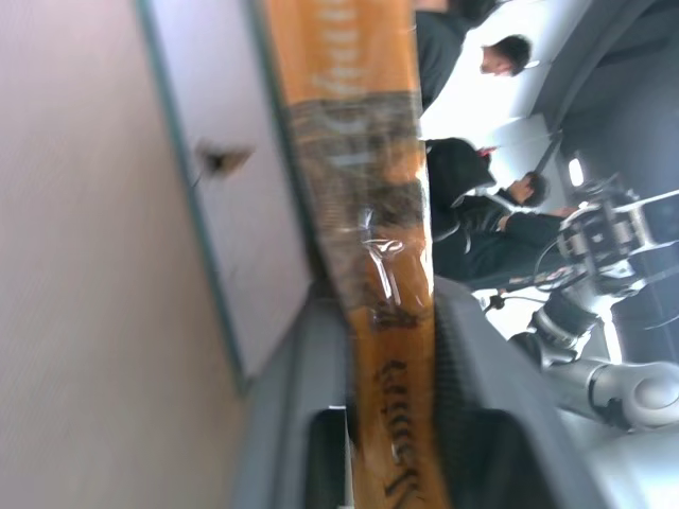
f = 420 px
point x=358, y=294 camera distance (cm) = 7.2
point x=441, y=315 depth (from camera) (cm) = 7.2
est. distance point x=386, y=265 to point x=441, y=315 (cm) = 1.3
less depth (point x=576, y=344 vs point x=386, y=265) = point x=386, y=265
